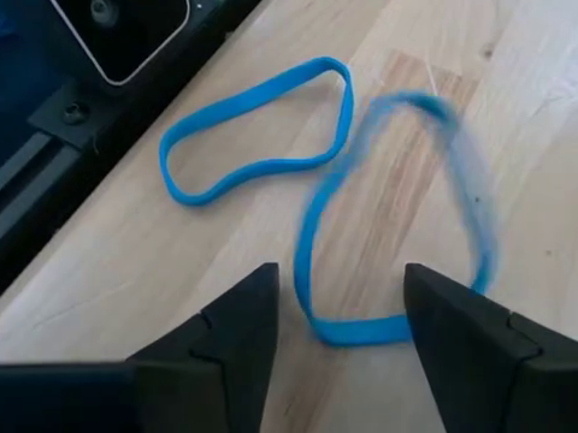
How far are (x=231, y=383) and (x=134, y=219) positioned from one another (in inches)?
2.87

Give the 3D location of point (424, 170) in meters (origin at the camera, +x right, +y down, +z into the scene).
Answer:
(0.043, -0.015, 0.123)

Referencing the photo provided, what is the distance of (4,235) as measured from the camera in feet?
0.374

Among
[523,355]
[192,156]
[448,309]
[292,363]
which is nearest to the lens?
[523,355]

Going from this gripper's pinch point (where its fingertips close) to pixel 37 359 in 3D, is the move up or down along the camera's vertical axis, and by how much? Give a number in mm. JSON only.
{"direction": "down", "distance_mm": 19}

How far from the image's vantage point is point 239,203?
12.0cm

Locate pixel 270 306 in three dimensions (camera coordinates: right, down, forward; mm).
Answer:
(-4, 20, 89)

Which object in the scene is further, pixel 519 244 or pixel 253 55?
pixel 253 55

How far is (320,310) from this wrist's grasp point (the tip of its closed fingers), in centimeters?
1.1

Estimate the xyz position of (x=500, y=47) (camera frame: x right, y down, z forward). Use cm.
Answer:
(8.0, -6.4, 14.3)

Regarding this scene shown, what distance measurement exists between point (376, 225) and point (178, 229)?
59mm

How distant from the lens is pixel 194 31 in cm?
14.7

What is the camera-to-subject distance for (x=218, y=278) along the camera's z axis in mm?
111

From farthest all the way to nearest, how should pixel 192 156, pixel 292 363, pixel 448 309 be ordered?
pixel 192 156
pixel 292 363
pixel 448 309

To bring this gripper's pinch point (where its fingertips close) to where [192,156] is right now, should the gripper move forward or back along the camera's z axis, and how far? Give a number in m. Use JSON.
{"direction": "forward", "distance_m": 0.018}

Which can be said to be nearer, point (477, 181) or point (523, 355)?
point (523, 355)

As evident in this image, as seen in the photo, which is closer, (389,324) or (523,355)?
(523,355)

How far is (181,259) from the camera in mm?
114

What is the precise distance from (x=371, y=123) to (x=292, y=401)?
0.088 m

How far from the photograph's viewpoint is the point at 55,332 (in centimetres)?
10.7

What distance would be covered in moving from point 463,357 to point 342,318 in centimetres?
3.7

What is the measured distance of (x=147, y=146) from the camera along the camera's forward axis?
0.130m

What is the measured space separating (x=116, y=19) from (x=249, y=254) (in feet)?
0.266

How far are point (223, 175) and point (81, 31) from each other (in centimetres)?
5.5

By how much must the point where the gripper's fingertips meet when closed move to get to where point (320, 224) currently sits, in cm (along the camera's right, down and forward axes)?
(-0.7, -1.5, 0.8)

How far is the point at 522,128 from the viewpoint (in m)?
0.128

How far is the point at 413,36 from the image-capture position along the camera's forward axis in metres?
0.146
